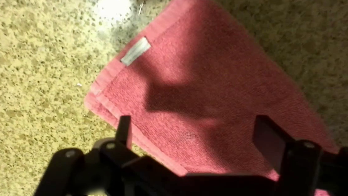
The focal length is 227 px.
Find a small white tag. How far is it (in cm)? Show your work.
Pixel: (136, 51)
Opposite edges: (122, 62), (147, 40)
Apparent span = sqrt((147 - 122)**2 + (62 - 40)**2) = 33 px
True span ~ 3.0 cm
Distance from the camera = focal length * true span / apparent span = 227 * 3.0 / 33 = 20.6 cm
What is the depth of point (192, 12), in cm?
18.0
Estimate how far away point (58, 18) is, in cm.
20.0
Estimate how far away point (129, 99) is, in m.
0.21
